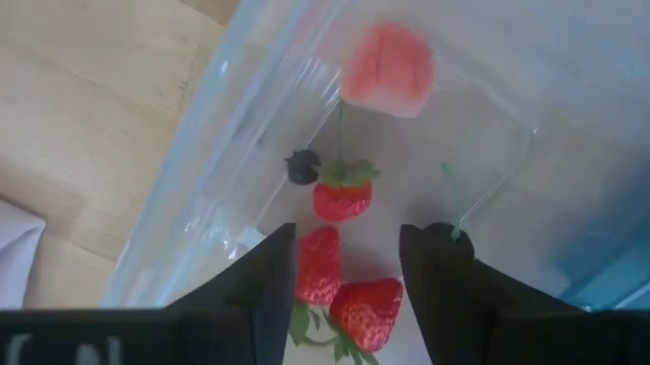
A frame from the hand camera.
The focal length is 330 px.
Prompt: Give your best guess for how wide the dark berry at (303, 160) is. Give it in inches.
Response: 0.6

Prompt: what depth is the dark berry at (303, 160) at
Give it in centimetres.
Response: 14.7

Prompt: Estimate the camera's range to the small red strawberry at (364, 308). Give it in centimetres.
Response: 14.8

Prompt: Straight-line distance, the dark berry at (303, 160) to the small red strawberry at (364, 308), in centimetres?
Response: 7.1

